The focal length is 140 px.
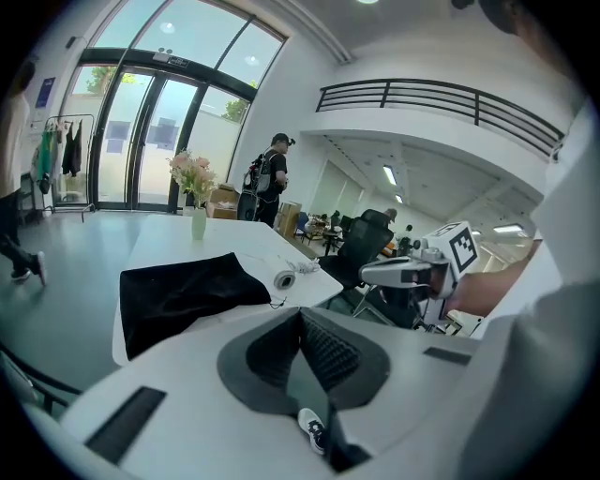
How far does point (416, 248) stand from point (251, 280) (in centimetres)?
39.1

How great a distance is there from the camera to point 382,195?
476.5 cm

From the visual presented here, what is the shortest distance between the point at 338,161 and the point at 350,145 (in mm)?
842

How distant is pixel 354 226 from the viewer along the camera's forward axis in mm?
1687

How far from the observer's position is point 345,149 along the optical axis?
3.530 metres

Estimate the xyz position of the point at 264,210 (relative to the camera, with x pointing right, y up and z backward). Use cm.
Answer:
(-42.2, 35.6, -171.0)

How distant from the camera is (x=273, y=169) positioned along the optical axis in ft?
5.013

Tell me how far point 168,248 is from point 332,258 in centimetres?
157.9

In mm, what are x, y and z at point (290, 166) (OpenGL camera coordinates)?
(-209, 1735, -3152)

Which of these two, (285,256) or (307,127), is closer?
(285,256)

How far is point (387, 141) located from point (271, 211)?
8.780 feet

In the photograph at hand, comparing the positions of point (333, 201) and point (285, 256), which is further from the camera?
point (333, 201)

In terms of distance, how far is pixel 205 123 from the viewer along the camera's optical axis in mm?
1868

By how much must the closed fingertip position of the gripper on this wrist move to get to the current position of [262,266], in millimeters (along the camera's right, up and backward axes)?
(-143, -48, -394)

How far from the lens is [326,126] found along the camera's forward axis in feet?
7.826

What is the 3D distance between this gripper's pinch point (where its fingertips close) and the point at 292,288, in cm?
35.9

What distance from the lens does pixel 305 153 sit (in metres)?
3.230

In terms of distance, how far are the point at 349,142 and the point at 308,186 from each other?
1.553 meters

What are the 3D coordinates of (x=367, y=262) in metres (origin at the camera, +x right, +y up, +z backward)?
(0.762, -0.257, -1.488)

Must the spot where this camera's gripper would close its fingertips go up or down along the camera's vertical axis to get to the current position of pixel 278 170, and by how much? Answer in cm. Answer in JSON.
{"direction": "up", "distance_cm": 83.7}

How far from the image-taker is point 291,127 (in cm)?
266.3

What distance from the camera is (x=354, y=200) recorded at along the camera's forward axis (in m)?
5.143

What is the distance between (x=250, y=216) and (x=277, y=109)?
246.4 centimetres

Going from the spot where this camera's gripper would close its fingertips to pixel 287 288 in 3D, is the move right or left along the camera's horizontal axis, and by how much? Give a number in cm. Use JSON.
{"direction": "left", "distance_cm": 4.5}

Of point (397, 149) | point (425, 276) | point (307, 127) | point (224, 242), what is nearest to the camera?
point (425, 276)

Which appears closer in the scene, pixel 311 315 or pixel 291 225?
pixel 311 315

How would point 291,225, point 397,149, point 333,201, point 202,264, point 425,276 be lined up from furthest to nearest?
point 333,201 → point 291,225 → point 397,149 → point 202,264 → point 425,276
